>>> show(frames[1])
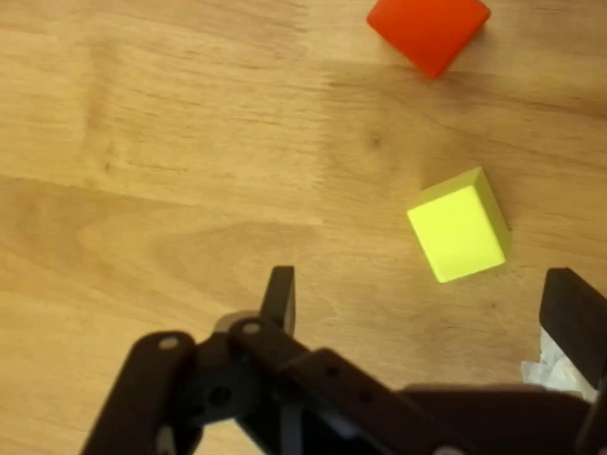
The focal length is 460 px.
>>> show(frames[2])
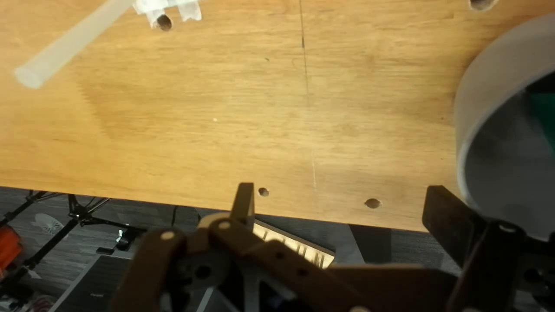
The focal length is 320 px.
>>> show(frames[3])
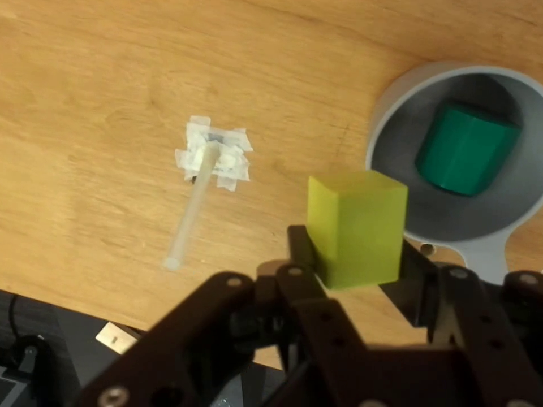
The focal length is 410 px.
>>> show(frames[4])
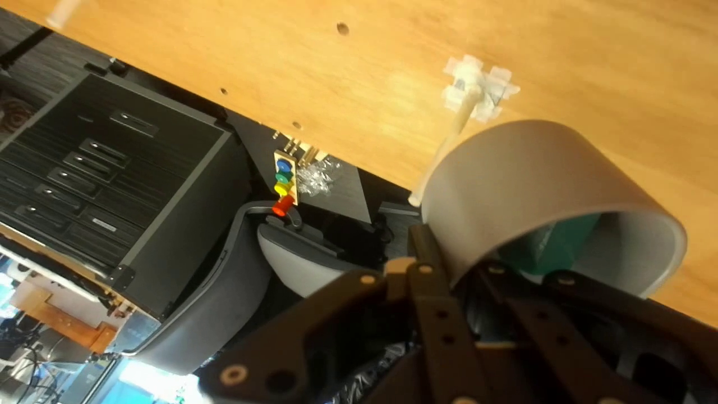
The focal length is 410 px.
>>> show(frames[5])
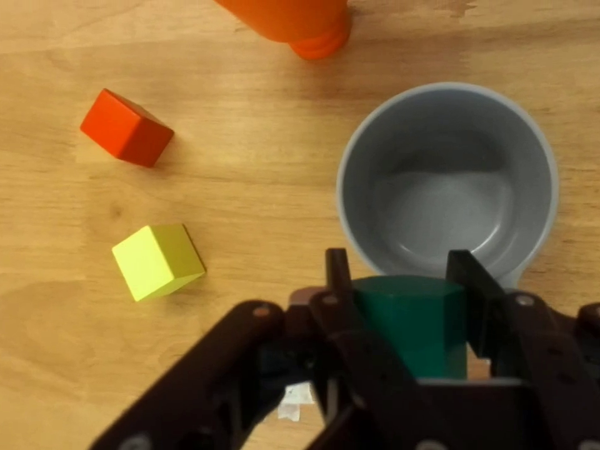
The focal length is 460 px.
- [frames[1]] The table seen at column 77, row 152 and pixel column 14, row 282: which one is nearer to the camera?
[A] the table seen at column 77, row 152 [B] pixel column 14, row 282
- [A] the table seen at column 77, row 152
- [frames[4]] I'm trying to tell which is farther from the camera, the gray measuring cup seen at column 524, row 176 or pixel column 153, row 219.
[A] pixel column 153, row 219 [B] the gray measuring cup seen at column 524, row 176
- [A] pixel column 153, row 219
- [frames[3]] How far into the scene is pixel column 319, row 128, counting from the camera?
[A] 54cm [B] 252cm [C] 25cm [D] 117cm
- [C] 25cm
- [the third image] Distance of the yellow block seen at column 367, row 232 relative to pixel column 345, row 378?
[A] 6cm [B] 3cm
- [A] 6cm
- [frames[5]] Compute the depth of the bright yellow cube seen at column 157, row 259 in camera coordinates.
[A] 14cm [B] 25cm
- [B] 25cm
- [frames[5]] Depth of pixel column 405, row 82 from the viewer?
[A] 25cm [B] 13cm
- [A] 25cm
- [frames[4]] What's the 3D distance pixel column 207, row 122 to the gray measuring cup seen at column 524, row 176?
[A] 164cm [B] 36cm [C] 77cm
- [A] 164cm
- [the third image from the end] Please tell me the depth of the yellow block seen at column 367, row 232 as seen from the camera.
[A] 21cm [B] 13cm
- [B] 13cm
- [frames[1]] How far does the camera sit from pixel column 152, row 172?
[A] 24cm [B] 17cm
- [A] 24cm
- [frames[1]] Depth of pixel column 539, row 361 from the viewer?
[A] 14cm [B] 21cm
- [B] 21cm
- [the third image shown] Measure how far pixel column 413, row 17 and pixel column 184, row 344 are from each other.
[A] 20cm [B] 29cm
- [A] 20cm
